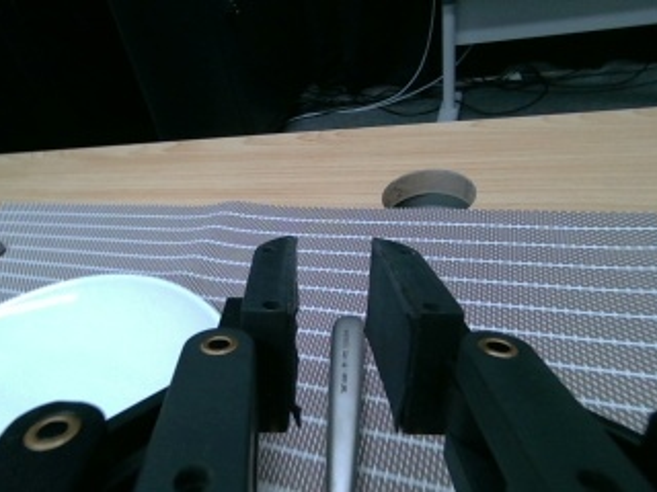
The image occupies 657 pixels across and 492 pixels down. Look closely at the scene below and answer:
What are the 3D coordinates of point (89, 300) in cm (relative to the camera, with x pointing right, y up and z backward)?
(-11.8, -2.7, -21.2)

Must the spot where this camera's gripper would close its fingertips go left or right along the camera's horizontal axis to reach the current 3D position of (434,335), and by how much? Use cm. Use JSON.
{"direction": "right", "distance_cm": 1.7}

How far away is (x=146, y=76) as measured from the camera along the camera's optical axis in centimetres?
132.0

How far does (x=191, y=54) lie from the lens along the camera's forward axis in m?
1.290

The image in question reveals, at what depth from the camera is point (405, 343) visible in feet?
0.258

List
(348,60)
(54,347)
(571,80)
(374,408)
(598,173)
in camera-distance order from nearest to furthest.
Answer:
(374,408), (54,347), (598,173), (571,80), (348,60)

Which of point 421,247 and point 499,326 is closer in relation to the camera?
point 499,326

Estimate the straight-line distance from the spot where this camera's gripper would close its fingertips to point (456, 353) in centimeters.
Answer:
4.4

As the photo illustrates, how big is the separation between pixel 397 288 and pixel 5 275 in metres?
0.288

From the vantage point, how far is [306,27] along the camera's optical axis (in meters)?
1.792

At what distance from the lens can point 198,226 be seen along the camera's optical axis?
0.270 m

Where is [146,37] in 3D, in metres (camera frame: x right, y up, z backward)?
(-0.529, 0.607, -1.255)

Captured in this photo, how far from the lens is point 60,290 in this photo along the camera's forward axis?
21.8cm

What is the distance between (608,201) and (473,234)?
0.215 ft

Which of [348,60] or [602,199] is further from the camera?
[348,60]

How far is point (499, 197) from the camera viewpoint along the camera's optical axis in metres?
0.238

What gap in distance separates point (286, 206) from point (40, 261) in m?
0.164

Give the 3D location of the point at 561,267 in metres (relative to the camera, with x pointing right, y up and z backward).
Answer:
(0.097, -0.009, -0.194)

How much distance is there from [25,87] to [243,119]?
625mm

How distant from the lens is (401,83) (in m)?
1.810

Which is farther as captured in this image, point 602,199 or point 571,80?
point 571,80

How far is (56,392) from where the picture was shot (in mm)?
185

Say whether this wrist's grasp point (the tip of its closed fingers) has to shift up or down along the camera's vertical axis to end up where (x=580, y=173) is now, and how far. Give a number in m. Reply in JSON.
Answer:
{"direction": "up", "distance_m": 0.044}

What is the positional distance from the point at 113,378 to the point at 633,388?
0.194m

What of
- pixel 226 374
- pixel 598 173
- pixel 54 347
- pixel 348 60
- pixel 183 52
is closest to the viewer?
pixel 226 374

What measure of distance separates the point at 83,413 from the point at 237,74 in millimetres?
1427

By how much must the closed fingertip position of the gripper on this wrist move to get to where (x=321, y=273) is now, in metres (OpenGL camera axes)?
(-0.004, -0.007, -0.105)
